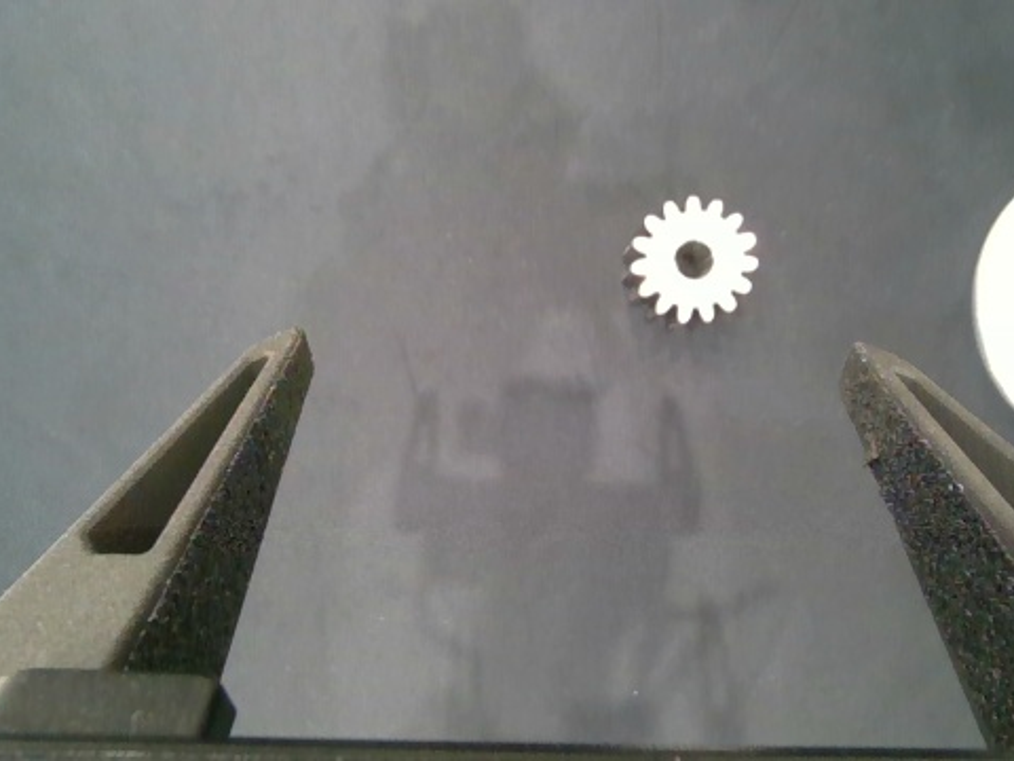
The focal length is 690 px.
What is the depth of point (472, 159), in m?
0.30
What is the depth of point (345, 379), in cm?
30.6
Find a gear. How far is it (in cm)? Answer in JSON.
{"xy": [691, 263], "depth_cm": 29.4}
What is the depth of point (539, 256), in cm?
30.4
